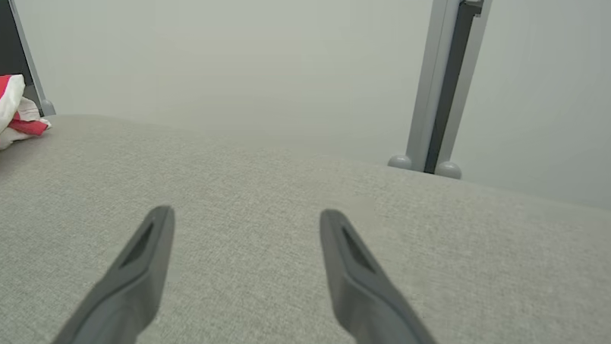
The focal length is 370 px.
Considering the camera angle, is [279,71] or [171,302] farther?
[279,71]

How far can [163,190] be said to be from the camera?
322mm

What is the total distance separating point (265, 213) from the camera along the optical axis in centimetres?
29.7

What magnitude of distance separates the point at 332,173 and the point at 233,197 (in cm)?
10.8

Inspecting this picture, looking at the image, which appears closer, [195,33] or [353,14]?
[353,14]

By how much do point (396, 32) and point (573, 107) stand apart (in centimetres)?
26.9

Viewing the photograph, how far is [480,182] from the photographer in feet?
2.172

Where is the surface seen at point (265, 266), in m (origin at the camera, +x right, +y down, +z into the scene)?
(-0.027, 0.062, 0.240)

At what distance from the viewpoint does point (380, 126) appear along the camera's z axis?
677mm

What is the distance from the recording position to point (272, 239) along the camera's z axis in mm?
266

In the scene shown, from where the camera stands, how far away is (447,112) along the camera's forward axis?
644 mm

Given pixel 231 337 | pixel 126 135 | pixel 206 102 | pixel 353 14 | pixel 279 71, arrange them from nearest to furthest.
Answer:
1. pixel 231 337
2. pixel 126 135
3. pixel 353 14
4. pixel 279 71
5. pixel 206 102

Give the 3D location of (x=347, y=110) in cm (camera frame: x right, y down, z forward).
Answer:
(7.2, -11.0, 68.6)

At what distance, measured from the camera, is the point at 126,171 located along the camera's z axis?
0.356m

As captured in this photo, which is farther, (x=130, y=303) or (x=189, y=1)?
(x=189, y=1)

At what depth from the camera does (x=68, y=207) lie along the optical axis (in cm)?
29.3

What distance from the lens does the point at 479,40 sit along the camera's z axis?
581 mm

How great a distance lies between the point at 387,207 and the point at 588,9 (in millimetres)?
426

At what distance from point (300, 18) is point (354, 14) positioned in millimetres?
93

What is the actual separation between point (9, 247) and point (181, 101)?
61.9cm

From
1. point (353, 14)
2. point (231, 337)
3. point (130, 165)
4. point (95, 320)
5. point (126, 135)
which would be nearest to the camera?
point (95, 320)

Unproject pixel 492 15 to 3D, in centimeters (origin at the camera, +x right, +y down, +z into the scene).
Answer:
(25.6, -21.6, 56.1)

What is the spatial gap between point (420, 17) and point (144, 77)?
0.592 metres
